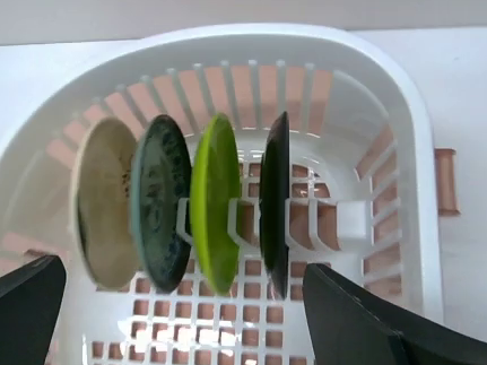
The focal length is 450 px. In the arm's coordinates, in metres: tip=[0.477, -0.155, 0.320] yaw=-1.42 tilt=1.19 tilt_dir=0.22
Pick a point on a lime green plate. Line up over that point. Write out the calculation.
Lime green plate: at (215, 177)
Spot straight below the gripper: (239, 325)
Gap right in the picture ≈ -0.008 m
Gap up in the picture ≈ 0.099 m
Picture right, in the arm's axes = (cos(yaw), sin(yaw)) = (cos(-1.42), sin(-1.42)) = (0.150, -0.989)
Picture up, in the arm's axes = (-sin(yaw), cos(yaw)) = (0.989, 0.150)
Move = gap right × picture right + gap up × picture up = -0.008 × (0.150, -0.989) + 0.099 × (0.989, 0.150) = (0.097, 0.023) m
New position = tip + move = (0.477, -0.155) + (0.097, 0.023) = (0.574, -0.132) m
Distance to move = √(0.097² + 0.023²) = 0.100 m
Already lined up (within 0.02 m)? 0.100 ≥ 0.02, so no
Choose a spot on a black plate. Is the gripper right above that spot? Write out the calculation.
Black plate: at (275, 161)
Spot straight below the gripper: (239, 325)
Gap right in the picture ≈ 0.036 m
Gap up in the picture ≈ 0.101 m
Picture right, in the arm's axes = (cos(yaw), sin(yaw)) = (cos(-1.42), sin(-1.42)) = (0.150, -0.989)
Picture up, in the arm's axes = (-sin(yaw), cos(yaw)) = (0.989, 0.150)
Move = gap right × picture right + gap up × picture up = 0.036 × (0.150, -0.989) + 0.101 × (0.989, 0.150) = (0.105, -0.020) m
New position = tip + move = (0.477, -0.155) + (0.105, -0.020) = (0.582, -0.175) m
Distance to move = √(0.105² + (-0.020)²) = 0.107 m
Lined up (within 0.02 m)? 0.107 ≥ 0.02, so no
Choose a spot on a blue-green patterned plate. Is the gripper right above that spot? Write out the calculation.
Blue-green patterned plate: at (162, 163)
Spot straight below the gripper: (239, 325)
Gap right in the picture ≈ -0.055 m
Gap up in the picture ≈ 0.124 m
Picture right, in the arm's axes = (cos(yaw), sin(yaw)) = (cos(-1.42), sin(-1.42)) = (0.150, -0.989)
Picture up, in the arm's axes = (-sin(yaw), cos(yaw)) = (0.989, 0.150)
Move = gap right × picture right + gap up × picture up = -0.055 × (0.150, -0.989) + 0.124 × (0.989, 0.150) = (0.114, 0.073) m
New position = tip + move = (0.477, -0.155) + (0.114, 0.073) = (0.591, -0.082) m
Distance to move = √(0.114² + 0.073²) = 0.135 m
Lined up (within 0.02 m)? 0.135 ≥ 0.02, so no
